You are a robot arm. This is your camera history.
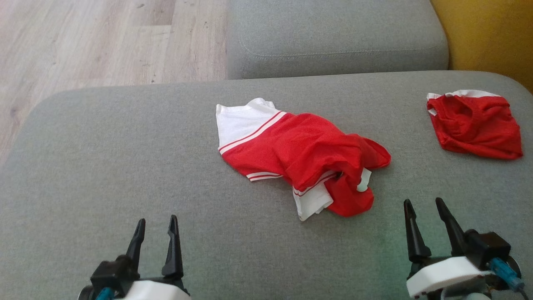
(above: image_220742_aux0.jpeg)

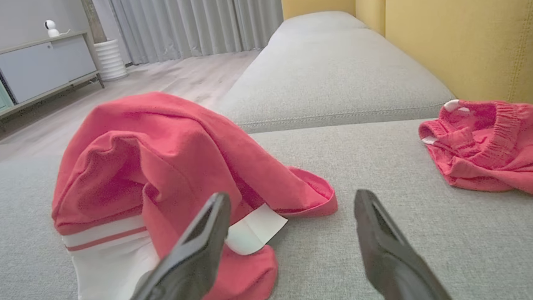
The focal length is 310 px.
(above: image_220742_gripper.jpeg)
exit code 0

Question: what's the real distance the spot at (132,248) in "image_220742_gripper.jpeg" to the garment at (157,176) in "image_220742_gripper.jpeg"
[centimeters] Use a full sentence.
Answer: The distance separating the spot at (132,248) in "image_220742_gripper.jpeg" and the garment at (157,176) in "image_220742_gripper.jpeg" is roughly 7.8 centimeters.

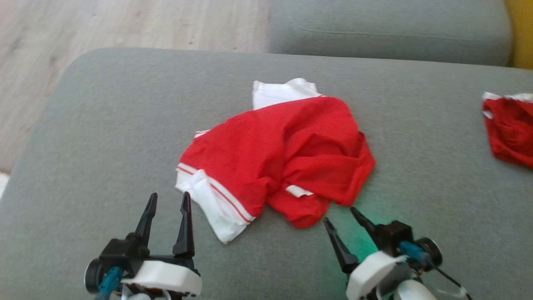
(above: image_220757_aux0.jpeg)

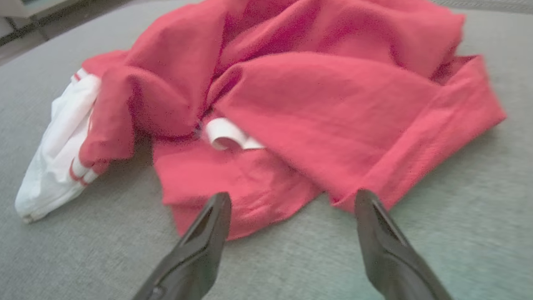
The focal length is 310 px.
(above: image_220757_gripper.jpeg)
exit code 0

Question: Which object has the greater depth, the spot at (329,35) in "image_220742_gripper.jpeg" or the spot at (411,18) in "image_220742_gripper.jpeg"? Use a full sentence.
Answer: Between the spot at (411,18) in "image_220742_gripper.jpeg" and the spot at (329,35) in "image_220742_gripper.jpeg", the one that lies farther from the camera is the spot at (329,35) in "image_220742_gripper.jpeg".

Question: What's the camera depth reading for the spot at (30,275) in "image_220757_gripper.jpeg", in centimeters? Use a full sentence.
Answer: The spot at (30,275) in "image_220757_gripper.jpeg" is at a depth of 17.1 centimeters.

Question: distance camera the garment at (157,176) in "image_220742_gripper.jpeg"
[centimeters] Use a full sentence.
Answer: Looking through the camera, the garment at (157,176) in "image_220742_gripper.jpeg" is about 17.1 centimeters away.

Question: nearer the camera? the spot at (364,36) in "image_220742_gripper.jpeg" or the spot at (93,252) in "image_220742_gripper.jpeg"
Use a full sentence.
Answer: Looking at the spot at (364,36) in "image_220742_gripper.jpeg" and the spot at (93,252) in "image_220742_gripper.jpeg", the camera sits closer to the spot at (93,252) in "image_220742_gripper.jpeg".

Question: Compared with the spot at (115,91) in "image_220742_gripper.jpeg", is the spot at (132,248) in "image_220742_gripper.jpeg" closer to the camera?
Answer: yes

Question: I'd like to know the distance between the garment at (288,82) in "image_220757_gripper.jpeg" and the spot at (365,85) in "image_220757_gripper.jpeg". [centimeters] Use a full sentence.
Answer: The garment at (288,82) in "image_220757_gripper.jpeg" and the spot at (365,85) in "image_220757_gripper.jpeg" sit about 3.9 centimeters from each other.

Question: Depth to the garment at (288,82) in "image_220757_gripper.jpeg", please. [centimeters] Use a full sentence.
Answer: The estimated depth of the garment at (288,82) in "image_220757_gripper.jpeg" from the camera is 16.1 centimeters.

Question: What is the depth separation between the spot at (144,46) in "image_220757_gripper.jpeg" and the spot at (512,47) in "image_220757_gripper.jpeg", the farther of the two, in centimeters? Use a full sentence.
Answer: The offset in depth of the spot at (512,47) in "image_220757_gripper.jpeg" relative to the spot at (144,46) in "image_220757_gripper.jpeg" is 4.2 centimeters.

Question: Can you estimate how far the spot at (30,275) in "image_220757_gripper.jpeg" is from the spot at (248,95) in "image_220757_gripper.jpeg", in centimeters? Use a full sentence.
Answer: The distance of the spot at (248,95) in "image_220757_gripper.jpeg" from the spot at (30,275) in "image_220757_gripper.jpeg" is about 15.7 centimeters.

